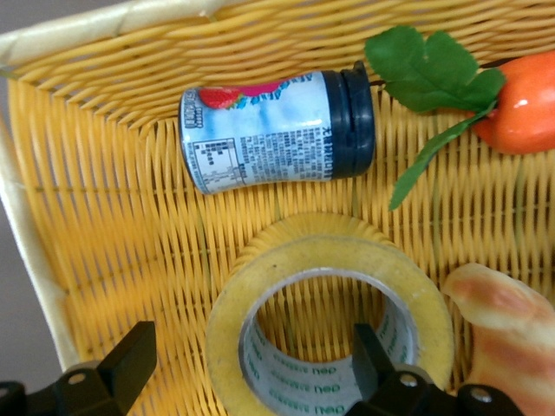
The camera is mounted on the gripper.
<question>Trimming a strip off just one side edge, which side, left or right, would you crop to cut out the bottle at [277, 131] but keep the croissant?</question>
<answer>left</answer>
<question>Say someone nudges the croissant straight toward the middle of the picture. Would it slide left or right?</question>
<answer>left</answer>
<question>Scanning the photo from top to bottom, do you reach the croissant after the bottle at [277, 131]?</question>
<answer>yes</answer>
